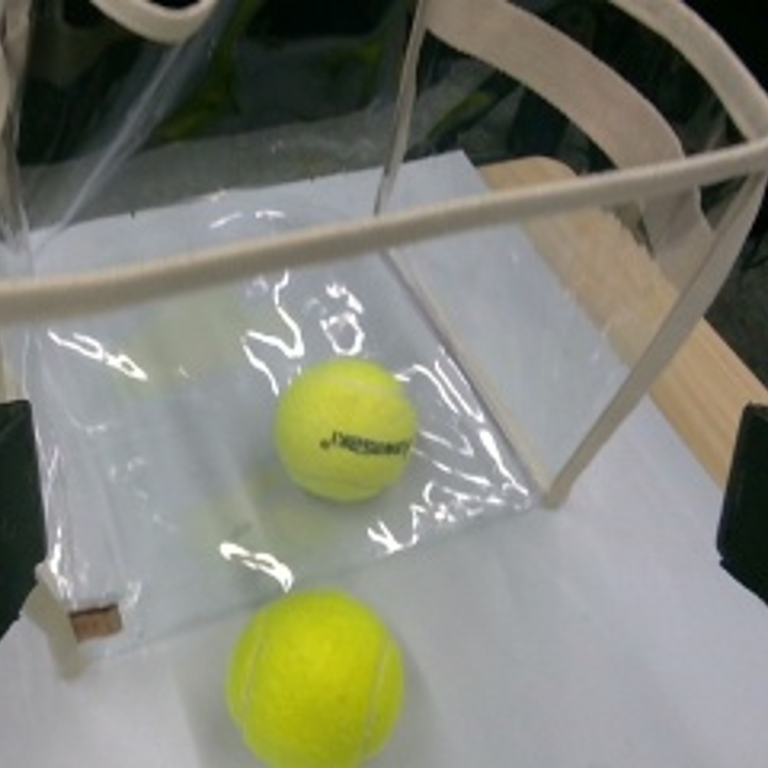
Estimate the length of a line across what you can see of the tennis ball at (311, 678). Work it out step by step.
Actual size ≈ 6.3 cm
Edge pixels: (228, 678), (401, 678)
Size in pixels = 401 − 228 = 173 px
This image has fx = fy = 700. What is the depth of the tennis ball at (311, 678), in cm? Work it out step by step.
Depth = focal length × actual size / size in pixels = 700 × 6.3 / 173 = 25.5 cm
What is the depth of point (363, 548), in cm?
33.4
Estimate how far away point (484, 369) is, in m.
0.401
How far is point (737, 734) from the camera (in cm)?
30.1
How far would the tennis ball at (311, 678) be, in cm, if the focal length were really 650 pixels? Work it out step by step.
Depth = focal length × actual size / size in pixels = 650 × 6.3 / 173 = 23.7 cm
